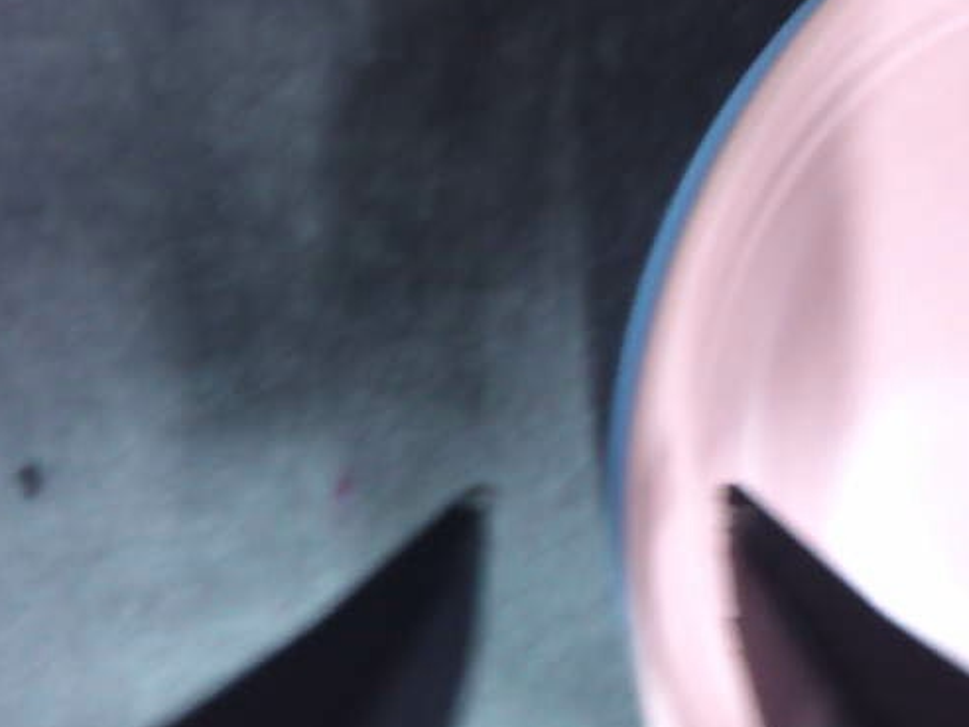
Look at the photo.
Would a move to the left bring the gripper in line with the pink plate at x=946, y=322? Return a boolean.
False
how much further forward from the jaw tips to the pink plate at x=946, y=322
That'd be 4.8cm.
